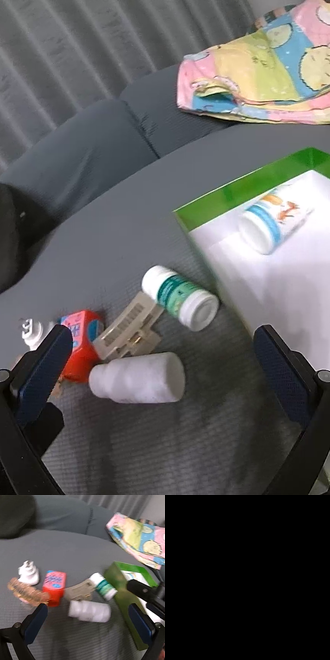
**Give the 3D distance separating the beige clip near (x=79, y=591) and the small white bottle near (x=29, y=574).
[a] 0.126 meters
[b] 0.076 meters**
a

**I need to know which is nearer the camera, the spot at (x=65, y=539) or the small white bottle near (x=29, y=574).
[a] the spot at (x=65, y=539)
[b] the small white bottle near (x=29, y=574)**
b

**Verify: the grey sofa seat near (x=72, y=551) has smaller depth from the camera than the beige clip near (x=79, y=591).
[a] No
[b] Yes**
a

